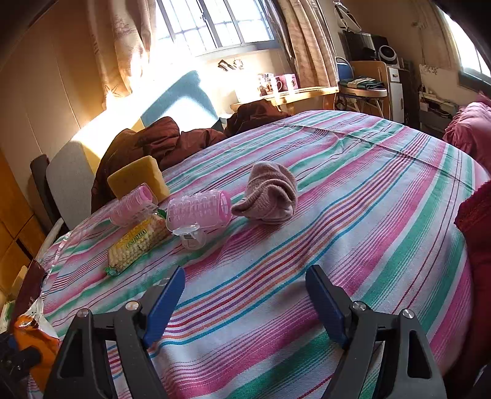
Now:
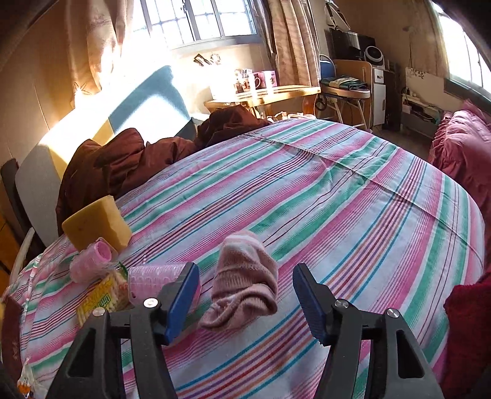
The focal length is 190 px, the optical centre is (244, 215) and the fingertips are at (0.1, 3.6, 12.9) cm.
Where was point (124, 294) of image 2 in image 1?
[160, 227]
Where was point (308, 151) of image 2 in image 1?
[324, 129]
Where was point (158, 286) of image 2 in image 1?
[196, 207]
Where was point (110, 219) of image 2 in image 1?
[154, 171]
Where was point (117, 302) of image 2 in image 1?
[152, 234]
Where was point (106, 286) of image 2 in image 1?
[143, 225]
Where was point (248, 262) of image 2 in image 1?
[272, 171]
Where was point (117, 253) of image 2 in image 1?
[157, 201]
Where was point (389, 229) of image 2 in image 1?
[393, 172]
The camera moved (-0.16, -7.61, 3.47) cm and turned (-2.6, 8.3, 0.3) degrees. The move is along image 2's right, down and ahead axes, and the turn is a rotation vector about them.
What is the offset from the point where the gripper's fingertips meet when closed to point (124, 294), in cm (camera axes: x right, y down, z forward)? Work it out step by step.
In image 1: (160, 227)
Lens distortion: too large to triangulate
Depth ~ 15.4 cm
Right of the camera ~ -12.5 cm
Down from the camera ~ 8.1 cm
From the fingertips = (right, down, depth) - fingertips = (-12.5, 8.1, 15.4) - (0.1, 3.6, 12.9) = (-12.6, 4.5, 2.5) cm
Is that point where the fingertips would close? no
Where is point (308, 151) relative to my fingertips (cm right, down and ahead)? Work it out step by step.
In image 1: (324, 129)
Lens distortion: too large to triangulate
Depth ~ 30.0 cm
Right of the camera ~ 11.1 cm
Down from the camera ~ -11.0 cm
From the fingertips = (right, down, depth) - fingertips = (11.1, -11.0, 30.0) - (0.1, 3.6, 12.9) = (11.0, -14.6, 17.1) cm
Is that point where the fingertips would close? no
